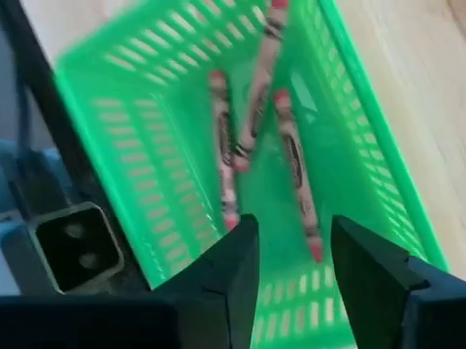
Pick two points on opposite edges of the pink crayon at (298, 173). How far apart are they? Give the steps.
True span ≈ 9.0 cm
Edge pixels: (279, 91), (320, 262)
Span in the image = √((320 − 279)² + (262 − 91)²) = 176 px
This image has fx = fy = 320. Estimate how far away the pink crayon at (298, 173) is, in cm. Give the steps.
Distance from the camera = focal length × true span / span in the image = 320 × 9.0 / 176 = 16.4 cm
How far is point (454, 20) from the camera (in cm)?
14.2
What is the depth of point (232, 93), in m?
0.17
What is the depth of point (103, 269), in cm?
17.9
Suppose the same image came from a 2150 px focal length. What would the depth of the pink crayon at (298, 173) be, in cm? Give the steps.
Distance from the camera = focal length × true span / span in the image = 2150 × 9.0 / 176 = 109.9 cm
